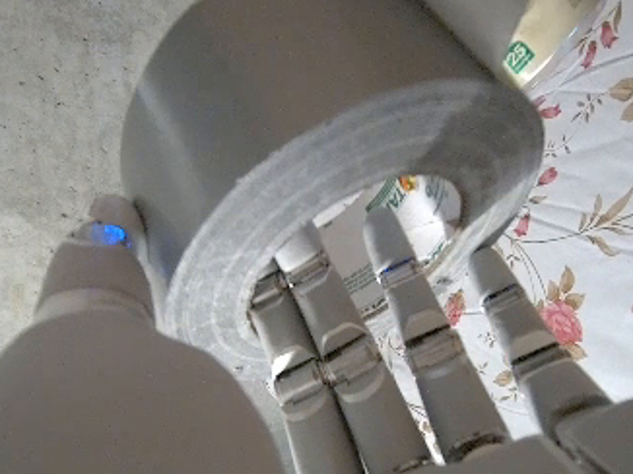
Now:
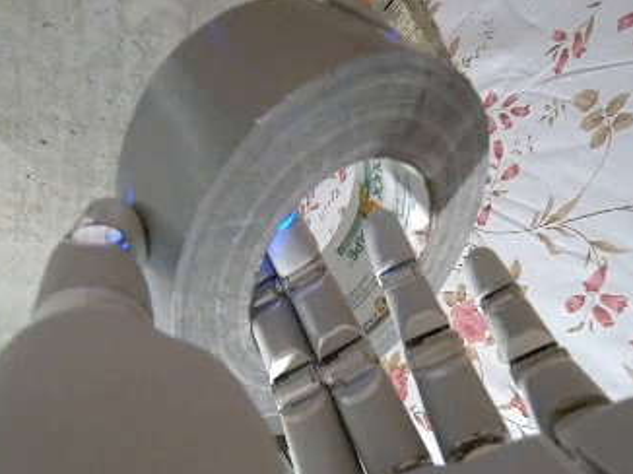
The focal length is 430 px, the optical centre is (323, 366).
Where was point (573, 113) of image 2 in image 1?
[612, 105]
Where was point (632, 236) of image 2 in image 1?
out of view
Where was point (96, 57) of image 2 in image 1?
[107, 127]
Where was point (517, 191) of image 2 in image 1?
[557, 195]
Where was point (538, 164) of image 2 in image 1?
[578, 163]
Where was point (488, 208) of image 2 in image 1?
[527, 217]
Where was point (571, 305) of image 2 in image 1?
out of view
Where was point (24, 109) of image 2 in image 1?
[43, 187]
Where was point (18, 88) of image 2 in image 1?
[37, 168]
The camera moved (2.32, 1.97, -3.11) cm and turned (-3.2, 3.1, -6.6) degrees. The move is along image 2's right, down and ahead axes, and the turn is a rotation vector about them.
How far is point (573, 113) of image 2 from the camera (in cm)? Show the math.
Same point in image 1: (612, 105)
Lens distortion: small, but non-square pixels can throw off triangulation
Depth ≈ 47.0 cm
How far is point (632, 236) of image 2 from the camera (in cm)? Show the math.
Same point in image 1: out of view, so can't triangulate
Depth ≈ 43.0 cm
